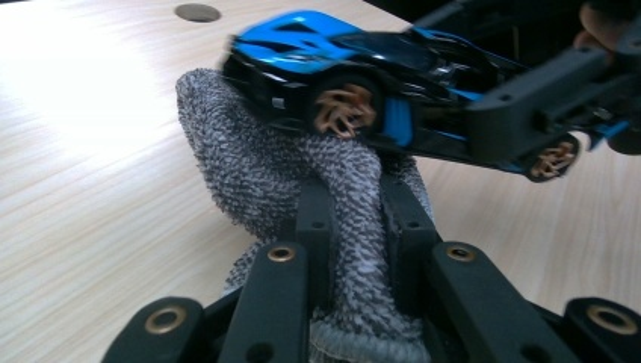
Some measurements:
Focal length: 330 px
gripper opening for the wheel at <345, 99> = 2 cm
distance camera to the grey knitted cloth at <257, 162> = 10 cm
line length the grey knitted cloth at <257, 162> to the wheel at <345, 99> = 3 cm
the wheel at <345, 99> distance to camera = 10 cm
